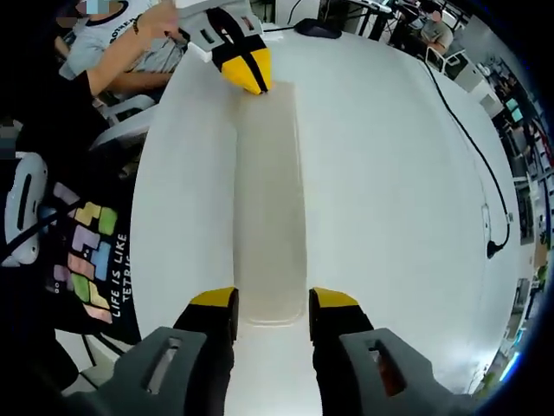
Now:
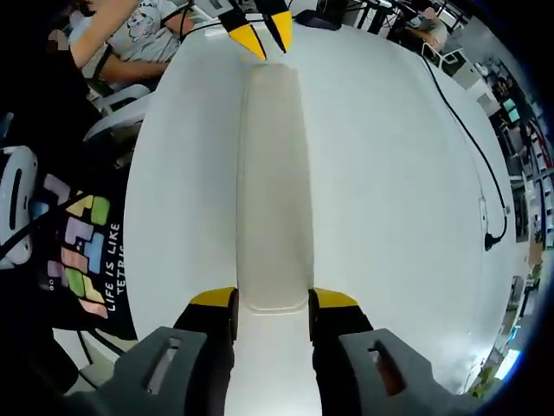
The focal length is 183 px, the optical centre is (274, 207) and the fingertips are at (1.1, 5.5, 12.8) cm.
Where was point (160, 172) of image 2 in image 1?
[165, 185]
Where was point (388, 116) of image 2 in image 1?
[386, 124]
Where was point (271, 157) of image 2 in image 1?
[268, 175]
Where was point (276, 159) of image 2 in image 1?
[273, 178]
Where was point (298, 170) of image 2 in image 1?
[292, 188]
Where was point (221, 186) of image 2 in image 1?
[221, 200]
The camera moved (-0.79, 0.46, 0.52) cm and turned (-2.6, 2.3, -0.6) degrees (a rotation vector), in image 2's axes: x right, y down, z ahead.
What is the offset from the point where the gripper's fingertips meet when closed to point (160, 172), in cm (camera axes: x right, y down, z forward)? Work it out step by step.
Same point in image 1: (165, 185)
Lens distortion: too large to triangulate
Depth ≈ 16.1 cm
Right of the camera ≈ -11.8 cm
Down from the camera ≈ -3.6 cm
From the fingertips = (right, down, depth) - fingertips = (-11.8, -3.6, 16.1) - (1.1, 5.5, 12.8) = (-12.9, -9.1, 3.3) cm
Between the fingers? no
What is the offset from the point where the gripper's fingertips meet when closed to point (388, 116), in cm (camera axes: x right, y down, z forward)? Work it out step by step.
Same point in image 1: (386, 124)
Lens distortion: too large to triangulate
Depth ≈ 19.0 cm
Right of the camera ≈ 15.4 cm
Down from the camera ≈ -12.3 cm
From the fingertips = (right, down, depth) - fingertips = (15.4, -12.3, 19.0) - (1.1, 5.5, 12.8) = (14.3, -17.8, 6.2) cm
Between the fingers? no
